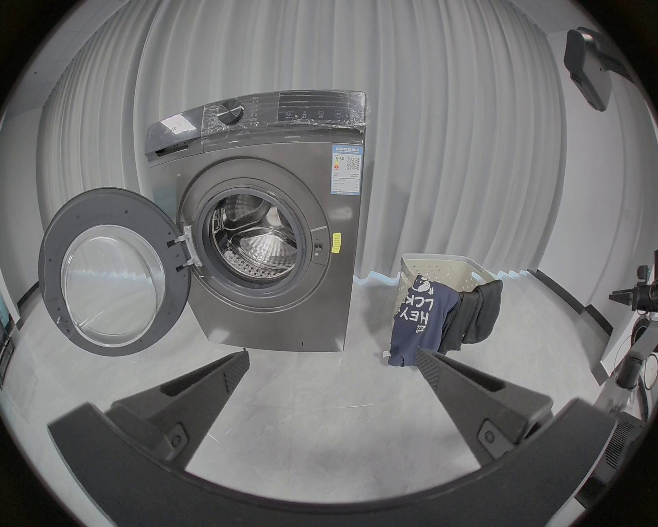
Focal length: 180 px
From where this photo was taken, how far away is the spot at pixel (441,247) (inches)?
43.6 in
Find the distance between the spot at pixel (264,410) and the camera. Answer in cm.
46.5 cm
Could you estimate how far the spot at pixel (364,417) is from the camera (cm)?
46.1 cm
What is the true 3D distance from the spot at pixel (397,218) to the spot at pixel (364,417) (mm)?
977 mm
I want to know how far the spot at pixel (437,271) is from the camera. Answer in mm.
762 mm
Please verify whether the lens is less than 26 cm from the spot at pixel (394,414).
no
